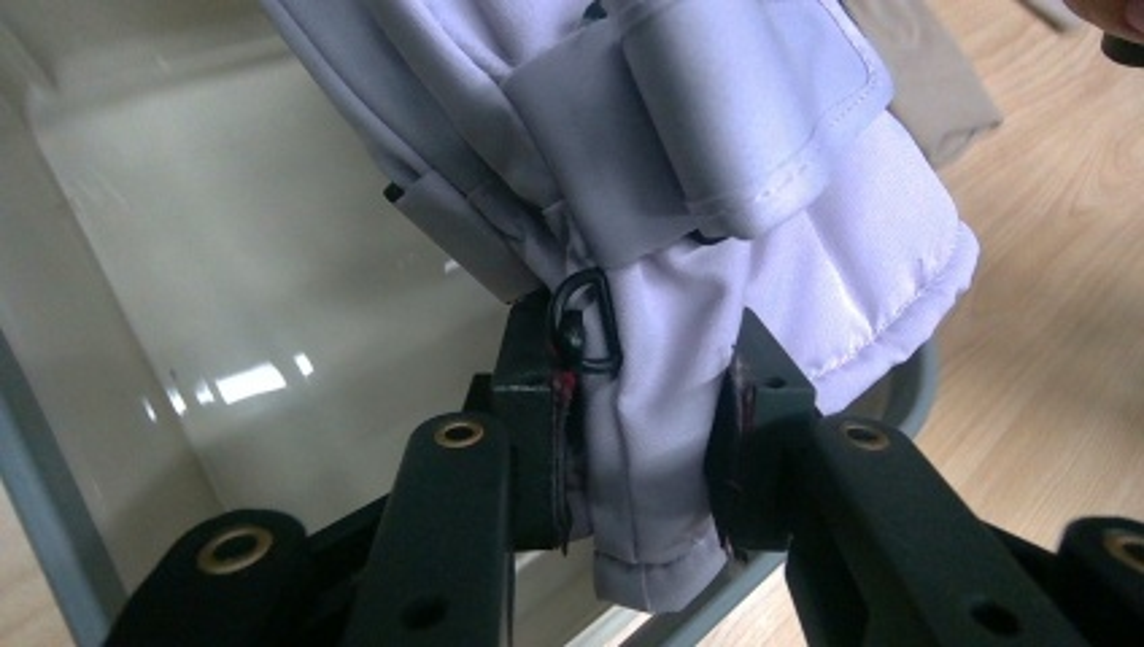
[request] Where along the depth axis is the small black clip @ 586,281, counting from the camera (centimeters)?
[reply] Its depth is about 8.4 cm.
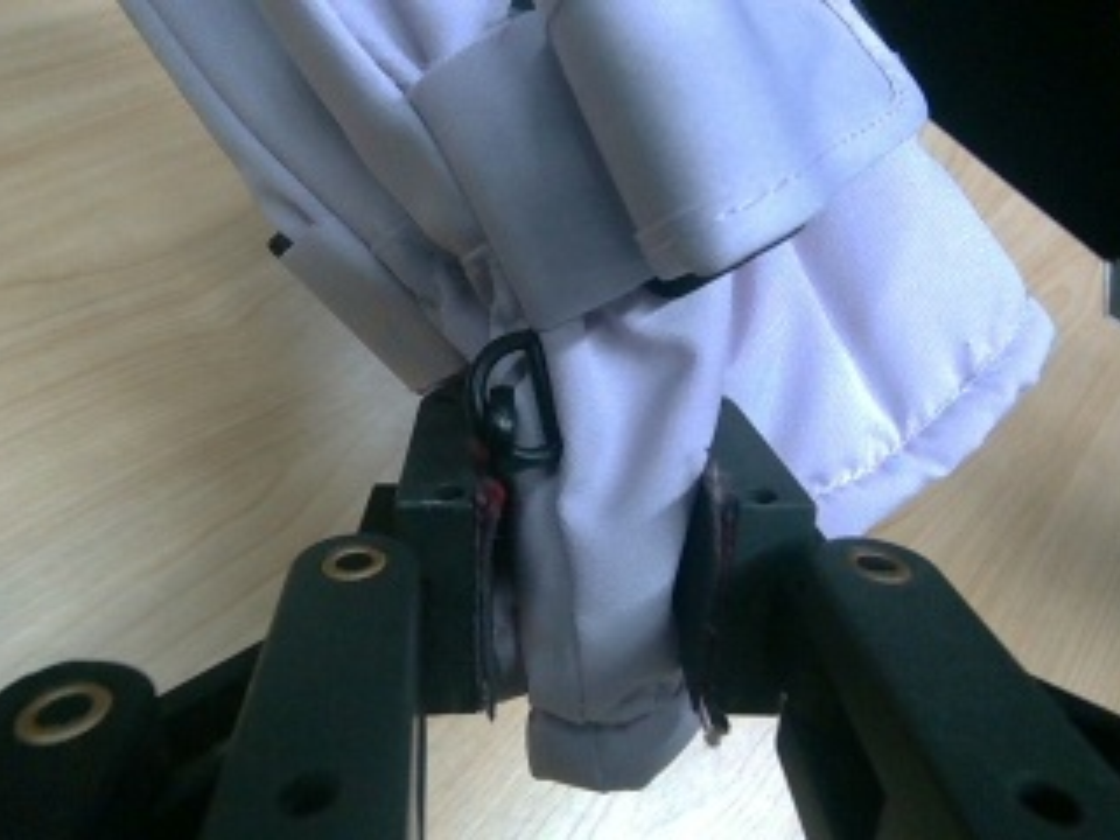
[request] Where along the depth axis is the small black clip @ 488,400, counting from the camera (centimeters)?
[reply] Its depth is about 8.7 cm.
